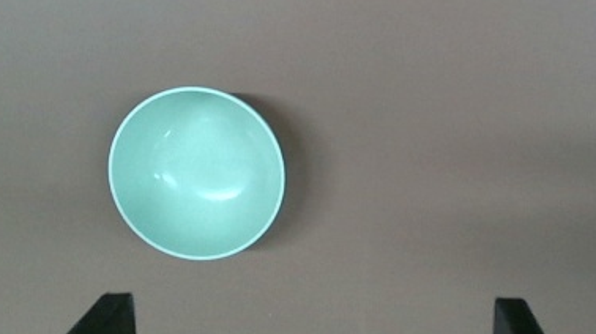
the green bowl at (196, 172) span across (cm): 13.3
